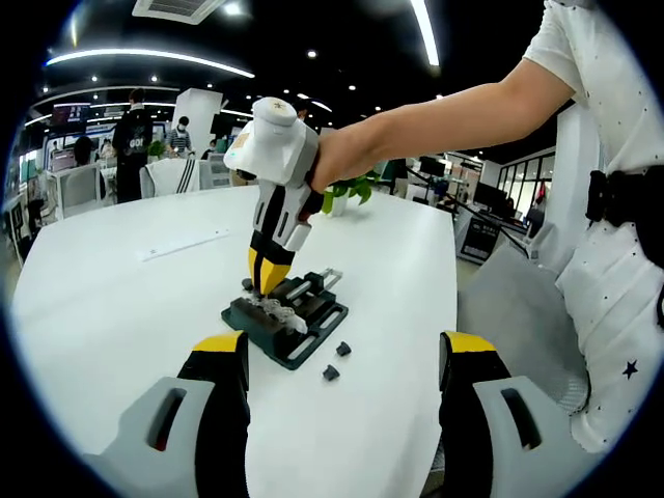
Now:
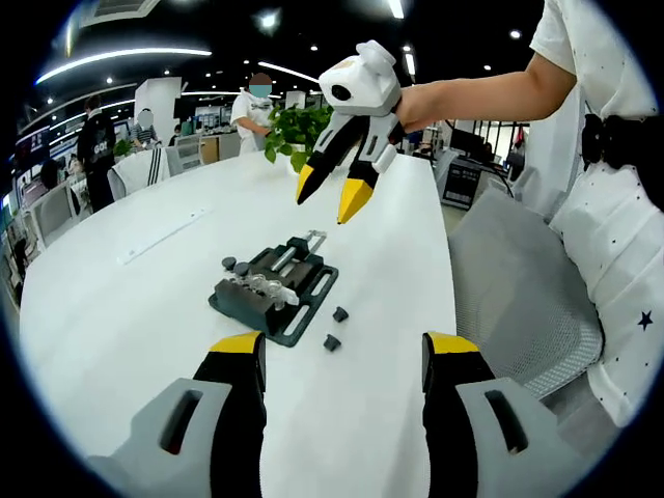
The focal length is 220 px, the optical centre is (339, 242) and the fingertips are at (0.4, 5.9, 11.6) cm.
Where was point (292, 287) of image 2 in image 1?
[303, 317]
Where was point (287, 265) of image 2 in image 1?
[302, 296]
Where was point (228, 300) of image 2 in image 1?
[241, 317]
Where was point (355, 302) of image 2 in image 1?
[360, 340]
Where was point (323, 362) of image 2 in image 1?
[322, 390]
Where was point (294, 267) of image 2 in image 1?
[307, 299]
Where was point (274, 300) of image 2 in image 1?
[284, 325]
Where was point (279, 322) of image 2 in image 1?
[285, 346]
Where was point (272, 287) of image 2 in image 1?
[285, 313]
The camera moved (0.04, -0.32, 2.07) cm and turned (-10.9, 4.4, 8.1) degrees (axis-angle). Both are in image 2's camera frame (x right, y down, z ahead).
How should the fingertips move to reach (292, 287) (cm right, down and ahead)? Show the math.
Match in image 1: (303, 317)
Lens distortion: small
Corrected for the turn = (303, 317) rotated by (10.9, -4.4, -8.1) degrees = (295, 279)
Shift in y = 279 - 287 = -8 px, too small to triangulate
Depth by eye ~ 25.6 cm
Right of the camera ~ -5.7 cm
Down from the camera ~ 5.5 cm
From the fingertips = (right, down, depth) - fingertips = (-5.7, 5.5, 25.6) - (0.4, 5.9, 11.6) = (-6.1, -0.4, 14.0) cm
If I closed now, would that point be between the fingertips? no
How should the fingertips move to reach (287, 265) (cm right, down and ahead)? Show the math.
Match in image 1: (302, 296)
Lens distortion: small
Corrected for the turn = (302, 296) rotated by (10.9, -4.4, -8.1) degrees = (291, 259)
Shift in y = 259 - 265 = -6 px, too small to triangulate
Depth by eye ~ 31.1 cm
Right of the camera ~ -7.5 cm
Down from the camera ~ 3.3 cm
From the fingertips = (right, down, depth) - fingertips = (-7.5, 3.3, 31.1) - (0.4, 5.9, 11.6) = (-7.9, -2.6, 19.5) cm
If I closed now, would that point be between the fingertips? no
